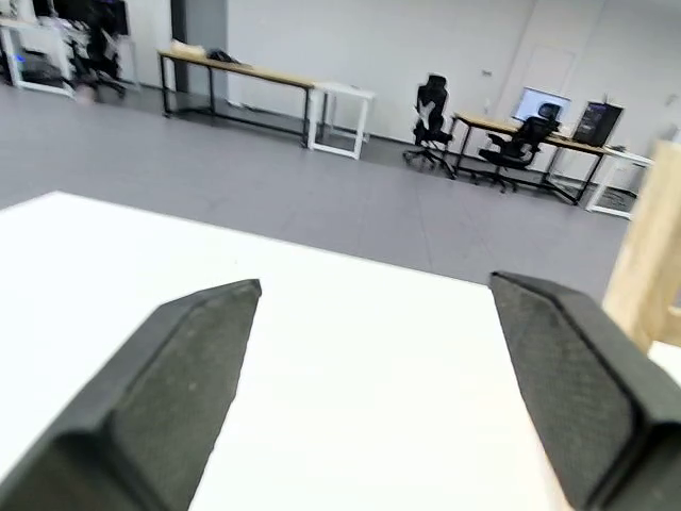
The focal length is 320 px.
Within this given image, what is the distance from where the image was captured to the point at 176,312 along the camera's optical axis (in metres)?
0.067

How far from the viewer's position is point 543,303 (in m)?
0.070

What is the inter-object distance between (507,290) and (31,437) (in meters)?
0.327

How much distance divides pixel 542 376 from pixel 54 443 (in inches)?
3.43

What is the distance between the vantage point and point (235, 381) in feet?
0.282

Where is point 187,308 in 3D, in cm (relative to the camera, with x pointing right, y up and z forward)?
(-3.5, -0.8, 6.8)

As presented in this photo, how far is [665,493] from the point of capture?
46 mm

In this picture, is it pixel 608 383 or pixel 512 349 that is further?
pixel 512 349

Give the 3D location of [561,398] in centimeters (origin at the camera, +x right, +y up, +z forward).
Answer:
(4.2, -2.5, 6.5)

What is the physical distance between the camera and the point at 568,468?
0.062m

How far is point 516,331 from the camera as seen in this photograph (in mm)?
82

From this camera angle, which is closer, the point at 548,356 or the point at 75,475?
the point at 75,475

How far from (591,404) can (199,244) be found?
500mm

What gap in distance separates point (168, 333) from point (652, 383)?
82 millimetres

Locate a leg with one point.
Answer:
(649, 244)

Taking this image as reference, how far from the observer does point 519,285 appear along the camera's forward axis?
8.1 cm

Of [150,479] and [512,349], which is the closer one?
[150,479]

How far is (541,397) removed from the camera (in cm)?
7.1
